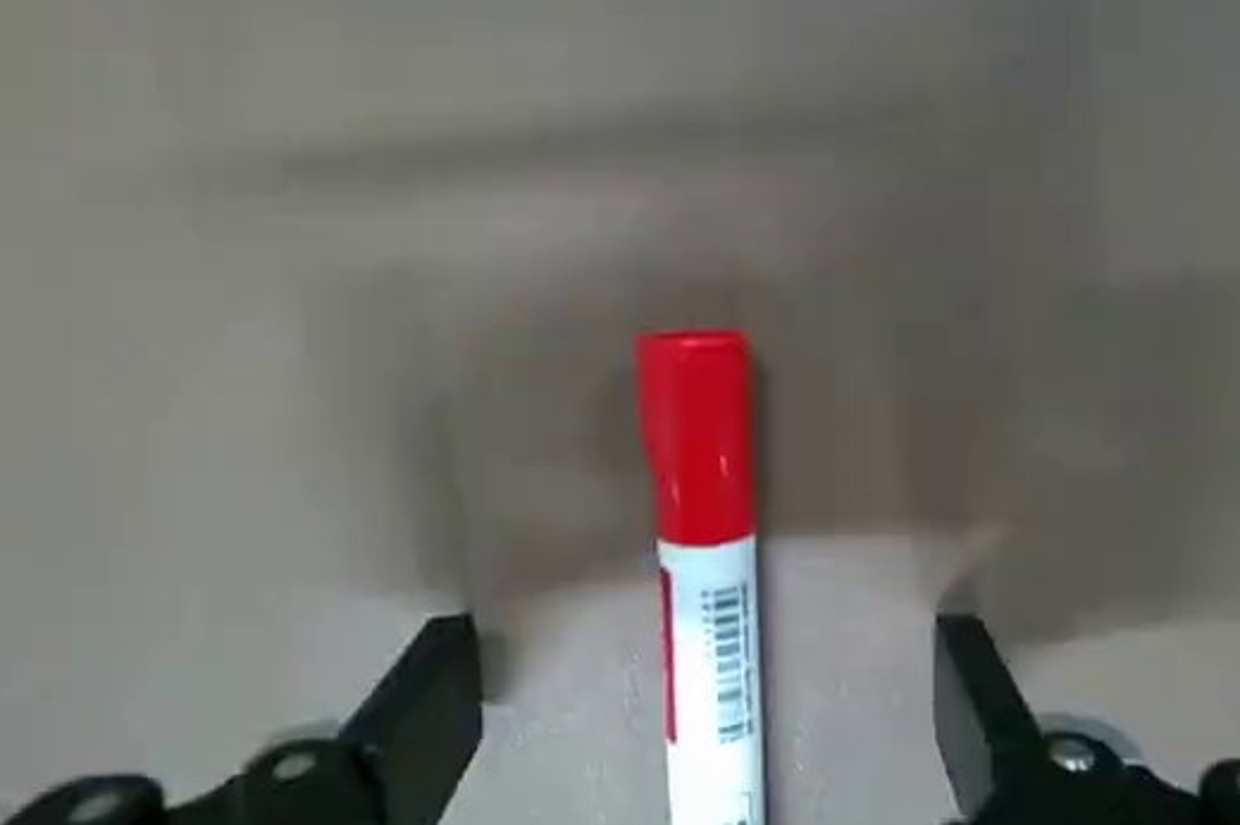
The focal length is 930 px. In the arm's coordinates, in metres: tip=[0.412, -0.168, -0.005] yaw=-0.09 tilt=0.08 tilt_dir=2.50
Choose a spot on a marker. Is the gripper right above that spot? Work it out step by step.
Marker: pixel (697, 535)
Where the gripper would land: (710, 646)
Error right in the image ≈ 0.001 m
Error up in the image ≈ 0.026 m
Image right, in the arm's axes = (cos(yaw), sin(yaw)) = (cos(-0.09), sin(-0.09)) = (0.996, -0.090)
Image up, in the arm's axes = (-sin(yaw), cos(yaw)) = (0.090, 0.996)
Move = error right × image right + error up × image up = 0.001 × (0.996, -0.090) + 0.026 × (0.090, 0.996) = (0.003, 0.026) m
Target = tip + move = (0.412, -0.168) + (0.003, 0.026) = (0.415, -0.142) m
Distance to move = √(0.003² + 0.026²) = 0.026 m
Lined up (within 0.02 m)? 0.026 ≥ 0.02, so no
